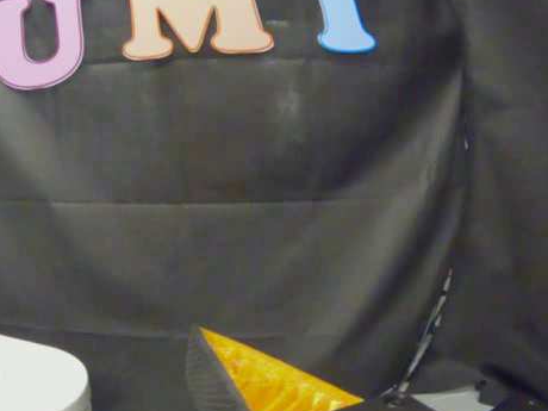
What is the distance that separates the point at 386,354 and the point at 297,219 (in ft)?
1.74

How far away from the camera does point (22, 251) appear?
79.1cm

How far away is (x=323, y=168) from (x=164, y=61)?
452 millimetres

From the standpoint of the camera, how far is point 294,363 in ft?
3.13

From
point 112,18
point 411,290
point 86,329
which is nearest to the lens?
point 112,18

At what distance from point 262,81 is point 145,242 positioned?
1.617ft

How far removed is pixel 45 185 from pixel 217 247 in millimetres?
436

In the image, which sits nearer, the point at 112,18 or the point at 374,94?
the point at 112,18

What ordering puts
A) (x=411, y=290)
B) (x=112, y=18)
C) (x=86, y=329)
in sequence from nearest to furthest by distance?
1. (x=112, y=18)
2. (x=86, y=329)
3. (x=411, y=290)

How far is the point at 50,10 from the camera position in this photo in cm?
71.3

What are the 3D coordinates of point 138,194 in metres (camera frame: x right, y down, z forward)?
(-0.300, -0.027, 0.833)

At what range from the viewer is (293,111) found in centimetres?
86.6

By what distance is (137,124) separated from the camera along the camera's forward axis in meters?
0.81

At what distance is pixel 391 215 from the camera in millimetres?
962

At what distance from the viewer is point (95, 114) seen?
78.7 cm

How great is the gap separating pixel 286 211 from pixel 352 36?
1.658ft

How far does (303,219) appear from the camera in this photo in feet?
3.02

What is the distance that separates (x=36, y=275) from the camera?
805 mm

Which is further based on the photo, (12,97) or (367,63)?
(367,63)

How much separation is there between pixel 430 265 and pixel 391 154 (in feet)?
1.15

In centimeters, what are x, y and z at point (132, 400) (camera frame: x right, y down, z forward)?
(-32.0, 61.8, 89.7)

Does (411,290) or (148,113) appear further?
(411,290)

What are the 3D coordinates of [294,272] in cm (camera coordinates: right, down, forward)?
(5.7, 17.8, 93.0)
